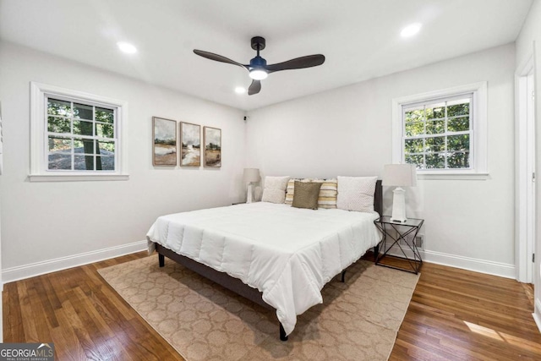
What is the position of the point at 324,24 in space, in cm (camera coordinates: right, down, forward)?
(52, -151, 239)

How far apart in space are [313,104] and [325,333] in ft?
11.4

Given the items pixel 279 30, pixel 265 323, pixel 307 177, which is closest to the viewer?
pixel 265 323

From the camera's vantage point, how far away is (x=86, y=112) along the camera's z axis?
3281mm

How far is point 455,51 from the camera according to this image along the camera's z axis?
113 inches

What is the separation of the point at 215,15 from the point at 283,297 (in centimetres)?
244

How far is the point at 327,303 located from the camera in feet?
7.39

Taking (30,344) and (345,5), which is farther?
(345,5)

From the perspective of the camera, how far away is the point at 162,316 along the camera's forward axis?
206cm

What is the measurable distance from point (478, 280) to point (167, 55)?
4364mm

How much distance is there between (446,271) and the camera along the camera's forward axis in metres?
2.90

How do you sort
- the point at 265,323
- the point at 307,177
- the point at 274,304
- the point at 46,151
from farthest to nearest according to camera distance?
the point at 307,177
the point at 46,151
the point at 265,323
the point at 274,304

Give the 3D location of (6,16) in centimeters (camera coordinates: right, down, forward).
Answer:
(-241, -150, 224)

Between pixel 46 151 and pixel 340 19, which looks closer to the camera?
pixel 340 19

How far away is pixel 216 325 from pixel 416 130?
3381 millimetres

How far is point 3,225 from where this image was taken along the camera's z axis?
8.64ft

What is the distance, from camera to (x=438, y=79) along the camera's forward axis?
312 cm

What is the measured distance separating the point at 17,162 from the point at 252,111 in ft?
12.3

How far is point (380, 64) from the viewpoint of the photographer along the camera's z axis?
3.19 metres

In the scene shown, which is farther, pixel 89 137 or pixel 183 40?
pixel 89 137

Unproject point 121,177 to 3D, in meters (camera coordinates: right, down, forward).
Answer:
(-2.12, -0.05, 3.49)

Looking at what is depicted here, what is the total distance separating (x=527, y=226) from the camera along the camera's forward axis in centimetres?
255

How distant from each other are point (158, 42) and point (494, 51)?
12.4ft
